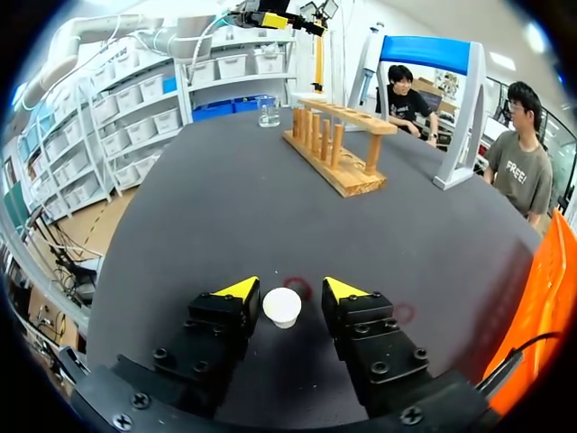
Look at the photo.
> How much depth separates point (369, 244) from point (237, 149)? Tell me briefly.
by 19 centimetres
> Can you tell me which is farther away, point (253, 115) or point (178, 233)? Tell me briefly.
Looks like point (253, 115).
> depth check: point (160, 151) beyond point (382, 67)?
yes
